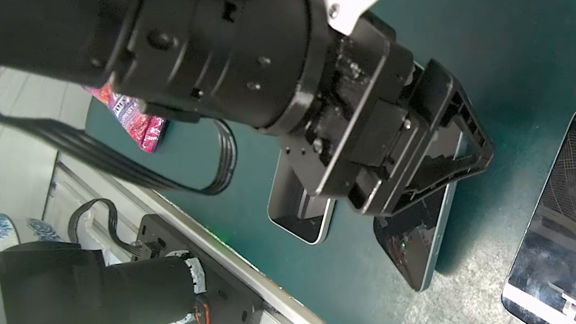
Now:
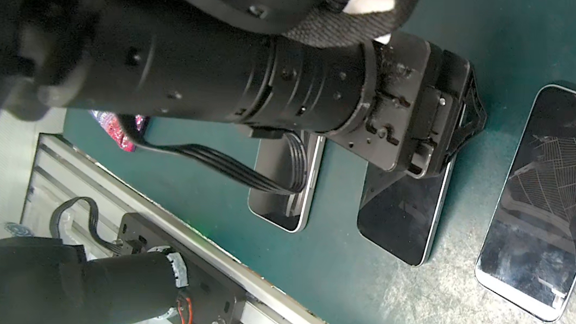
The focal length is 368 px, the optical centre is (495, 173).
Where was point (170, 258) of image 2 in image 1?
[189, 264]
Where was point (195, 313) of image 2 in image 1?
[212, 320]
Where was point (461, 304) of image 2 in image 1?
out of view
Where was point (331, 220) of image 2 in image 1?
[352, 234]
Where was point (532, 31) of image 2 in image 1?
[569, 47]
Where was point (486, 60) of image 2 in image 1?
[517, 76]
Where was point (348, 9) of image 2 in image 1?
moved
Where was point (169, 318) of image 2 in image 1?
out of view
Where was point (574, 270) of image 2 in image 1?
out of view
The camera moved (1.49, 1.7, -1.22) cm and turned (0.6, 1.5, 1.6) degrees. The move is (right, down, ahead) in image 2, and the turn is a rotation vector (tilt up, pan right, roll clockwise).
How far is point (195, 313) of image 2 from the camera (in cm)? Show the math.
Match in image 1: (212, 320)
Lens distortion: small, but non-square pixels can throw off triangulation
Depth: about 36.8 cm
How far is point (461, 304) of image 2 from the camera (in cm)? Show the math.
Match in image 1: out of view, so can't triangulate
Depth: about 28.3 cm
